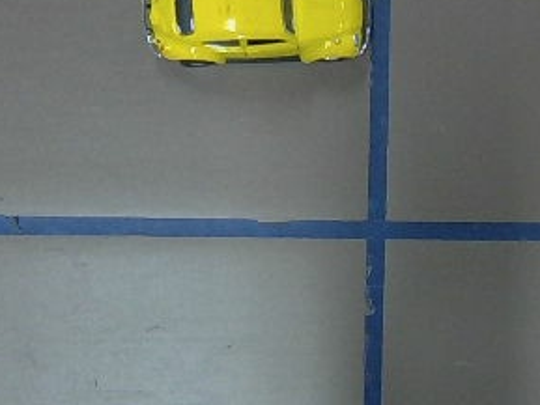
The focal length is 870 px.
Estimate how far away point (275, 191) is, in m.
0.467
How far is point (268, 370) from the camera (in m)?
0.481
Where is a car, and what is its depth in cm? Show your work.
Position in the image: (221, 13)
Edges: (144, 16), (368, 9)
Apparent size = √((368 - 144)² + (16 - 9)²) = 224 px
Real size ≈ 11.2 cm
Depth = focal length × real size / apparent size = 870 × 11.2 / 224 = 43.5 cm
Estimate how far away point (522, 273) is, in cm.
48.1
